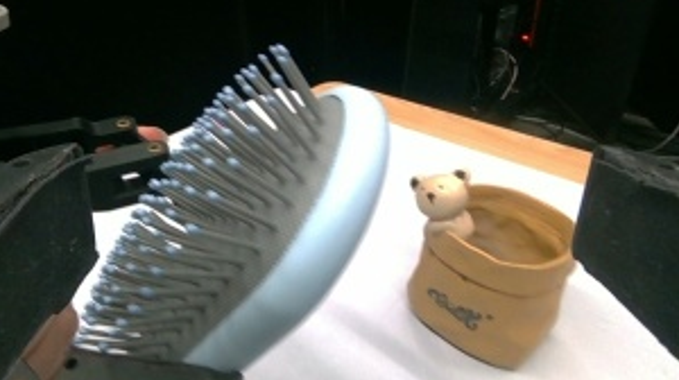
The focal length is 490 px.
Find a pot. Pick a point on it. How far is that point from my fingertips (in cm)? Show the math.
Where the fingertips would meet: at (326, 163), depth ≈ 11.0 cm
Pot: at (492, 277), depth ≈ 24.4 cm
Forward = object depth − fingertip depth = 24.4 − 11.0 = 13.4 cm
Right of the fingertips ≈ 9.4 cm
Down from the fingertips ≈ 6.1 cm
Total distance = √(forward² + right² + down²) = √(13.4² + 9.4² + 6.1²) = 17.5 cm
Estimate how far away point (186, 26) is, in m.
1.279
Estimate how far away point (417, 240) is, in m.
0.371
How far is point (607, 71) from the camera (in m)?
1.514
